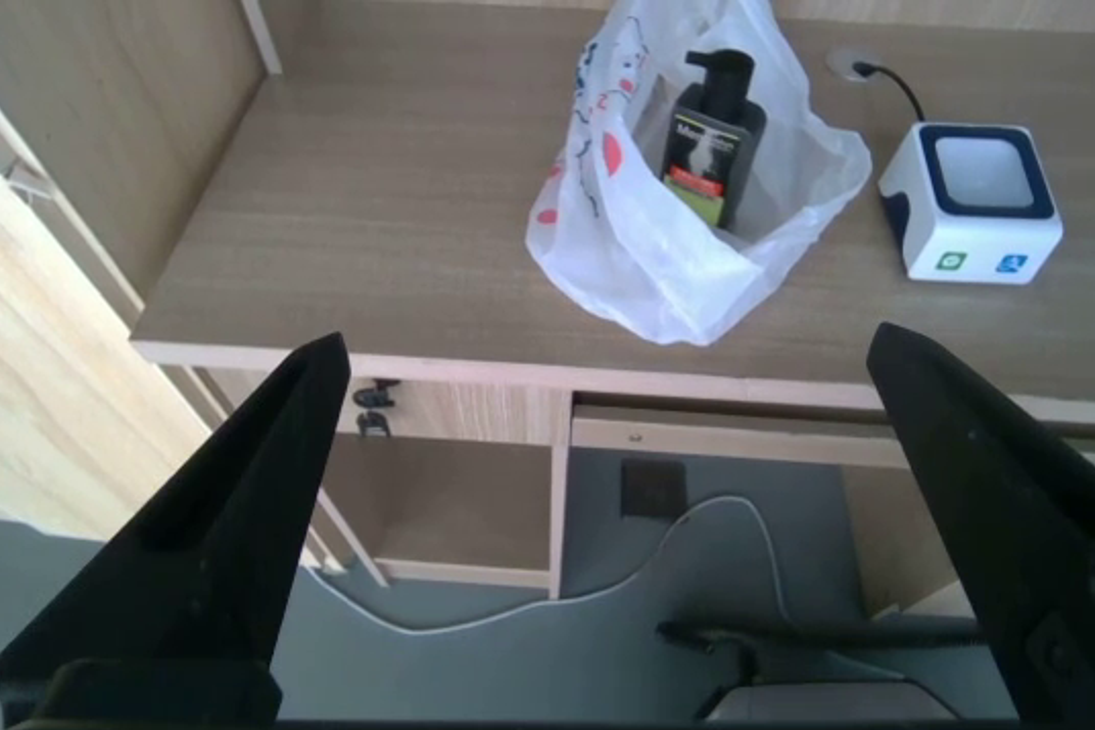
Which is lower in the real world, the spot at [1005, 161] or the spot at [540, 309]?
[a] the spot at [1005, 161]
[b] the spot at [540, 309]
[b]
